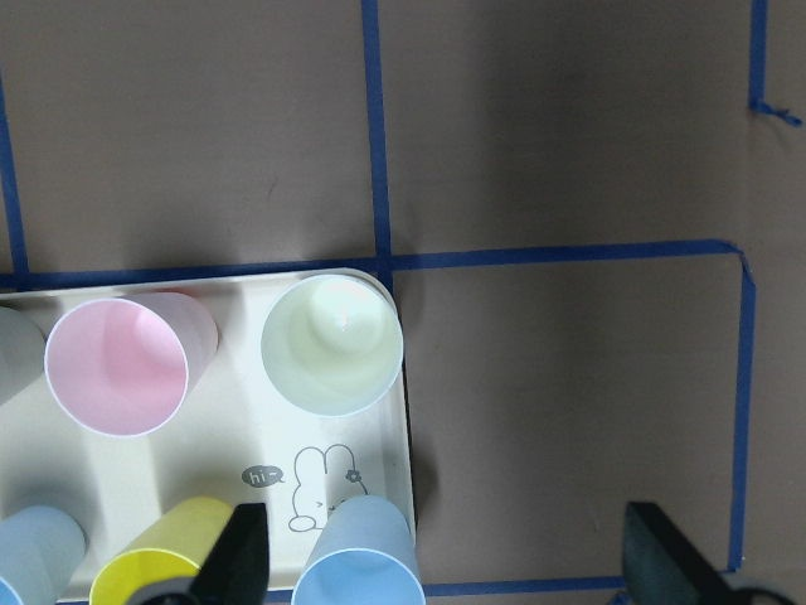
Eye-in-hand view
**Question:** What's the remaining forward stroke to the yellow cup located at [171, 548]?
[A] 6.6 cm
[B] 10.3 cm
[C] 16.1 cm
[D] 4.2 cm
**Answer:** [C] 16.1 cm

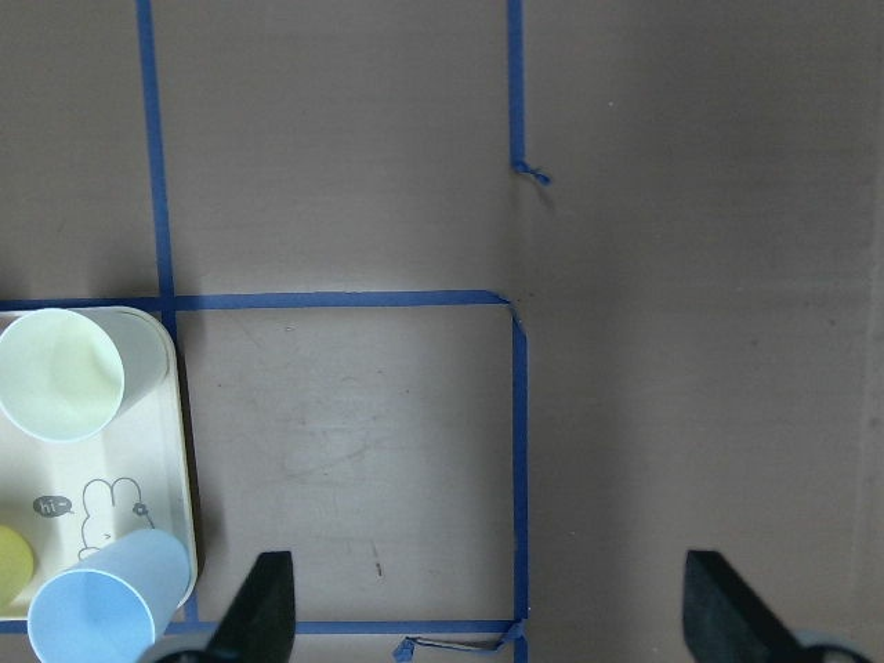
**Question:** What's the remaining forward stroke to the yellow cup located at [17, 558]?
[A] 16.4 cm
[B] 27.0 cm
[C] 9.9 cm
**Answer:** [B] 27.0 cm

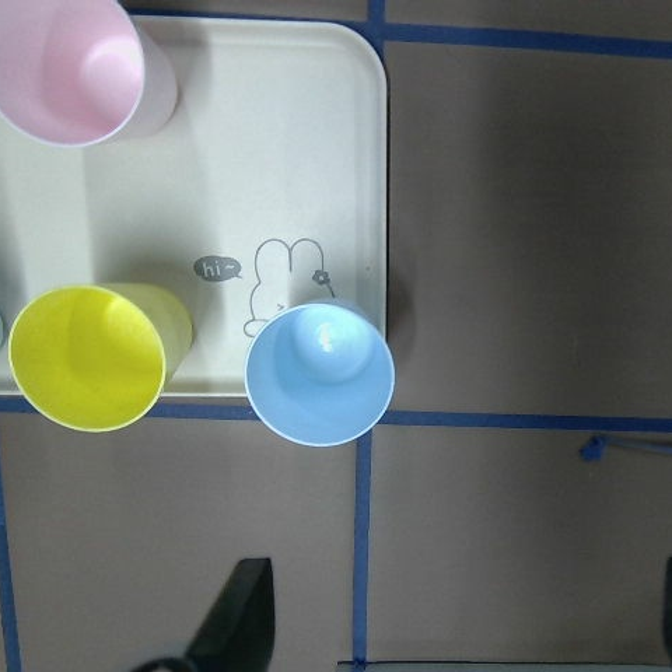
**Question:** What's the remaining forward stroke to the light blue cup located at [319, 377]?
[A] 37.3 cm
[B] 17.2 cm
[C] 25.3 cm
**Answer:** [C] 25.3 cm

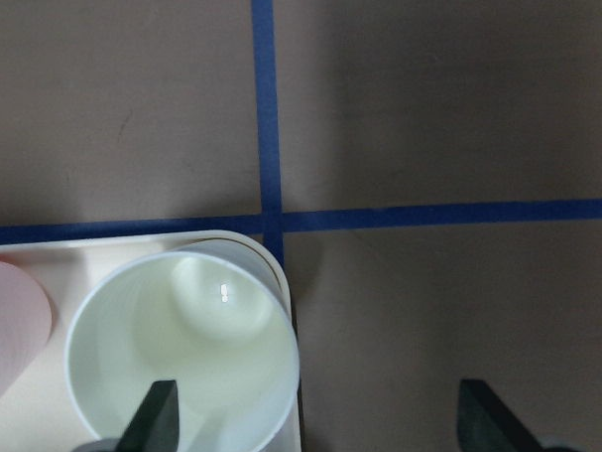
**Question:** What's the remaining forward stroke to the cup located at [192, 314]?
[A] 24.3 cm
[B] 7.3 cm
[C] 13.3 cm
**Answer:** [B] 7.3 cm

